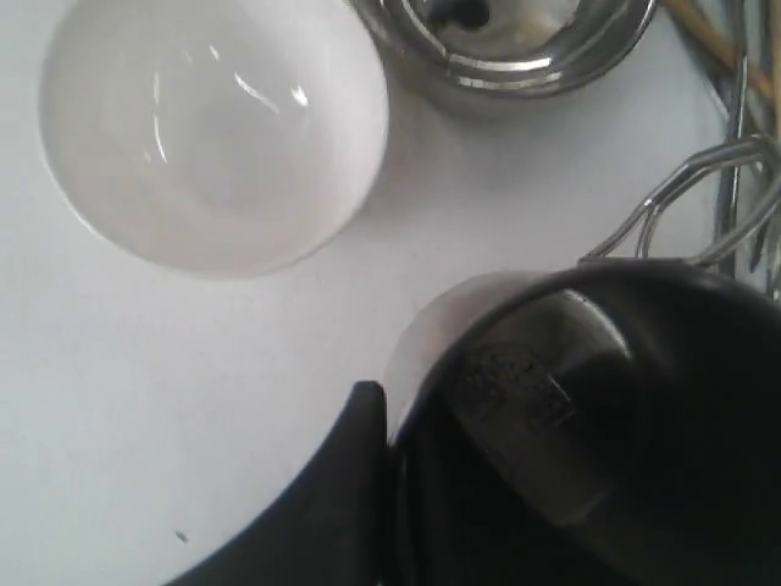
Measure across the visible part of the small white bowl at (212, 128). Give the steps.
Physical span ≈ 10.9 cm
Edges: (42, 138), (386, 138)
Span in the image = 386 − 42 = 344 px
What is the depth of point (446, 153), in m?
0.263
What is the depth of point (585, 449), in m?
0.158
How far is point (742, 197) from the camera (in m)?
0.279
